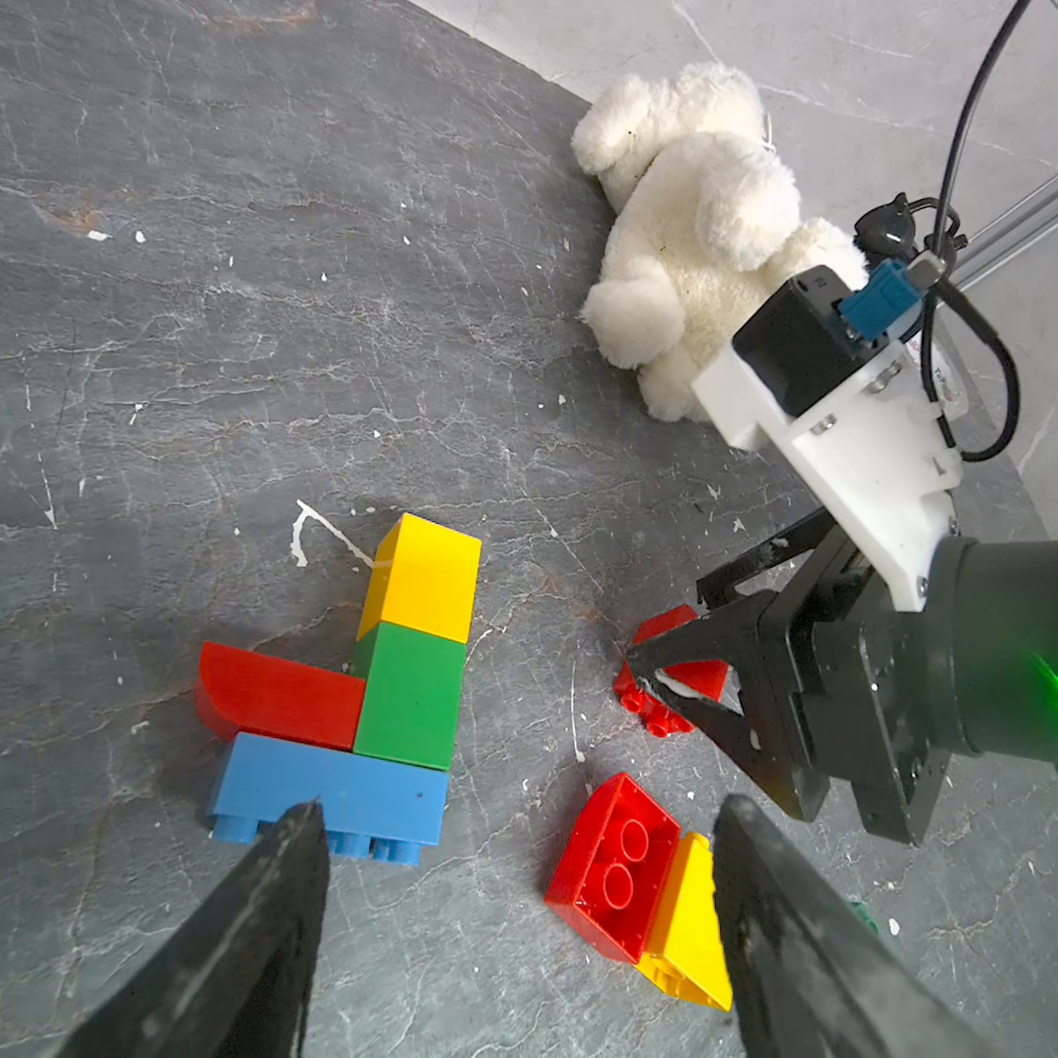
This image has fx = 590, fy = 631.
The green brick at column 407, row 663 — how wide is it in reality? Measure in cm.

3 centimetres or so.

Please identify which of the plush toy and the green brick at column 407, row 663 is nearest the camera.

It's the green brick.

